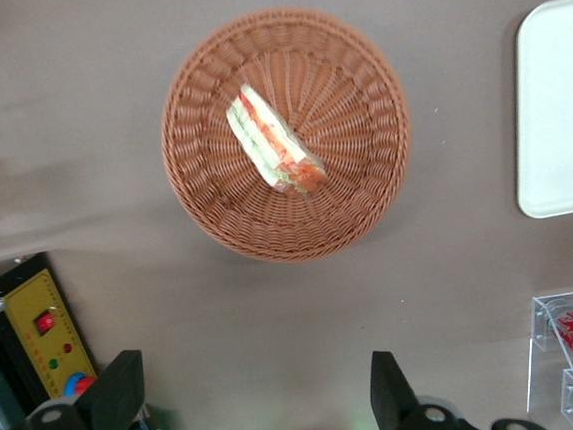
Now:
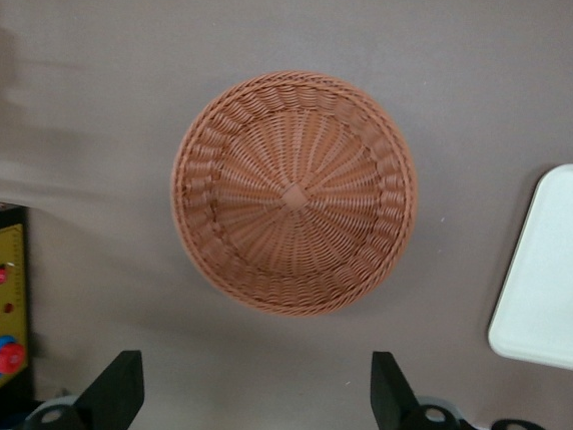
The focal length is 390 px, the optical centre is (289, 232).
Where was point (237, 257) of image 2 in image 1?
[256, 221]
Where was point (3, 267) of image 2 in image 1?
[47, 312]
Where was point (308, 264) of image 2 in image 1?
[323, 202]
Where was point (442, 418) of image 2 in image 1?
on the gripper
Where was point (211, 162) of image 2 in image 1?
[197, 140]
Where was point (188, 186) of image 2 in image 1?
[185, 170]
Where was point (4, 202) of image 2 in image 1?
[23, 255]
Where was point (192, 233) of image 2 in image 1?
[206, 213]
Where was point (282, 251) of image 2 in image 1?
[295, 199]
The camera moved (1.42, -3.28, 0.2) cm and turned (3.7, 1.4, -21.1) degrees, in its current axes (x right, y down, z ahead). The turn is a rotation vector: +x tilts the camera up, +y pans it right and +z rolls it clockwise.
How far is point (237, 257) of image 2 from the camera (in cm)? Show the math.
Match in image 1: (256, 221)
Lens distortion: small
With the camera's turn undone = (256, 221) rotated by (-3.7, -1.4, 21.1) degrees = (248, 233)
Parallax in y = 233 − 257 = -24 px
Pixels from centre = 233 − 232 = 1 px
Depth = (focal length × move down − pixels from centre × move ahead) / parallax = (390 × (-3.28) − 1 × 0.2) / (-24) = (-1279.2 − 0.2) / (-24) = -1279.4 / (-24) = 53.3 cm
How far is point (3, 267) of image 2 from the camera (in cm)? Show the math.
Match in image 1: (47, 312)
Lens distortion: small
With the camera's turn undone = (47, 312) rotated by (-3.7, -1.4, 21.1) degrees = (14, 242)
Parallax in y = 242 − 267 = -25 px
Pixels from centre = 242 − 232 = 10 px
Depth = (focal length × move down − pixels from centre × move ahead) / parallax = (390 × (-3.28) − 10 × 0.2) / (-25) = (-1279.2 − 2) / (-25) = -1281.2 / (-25) = 51.2 cm
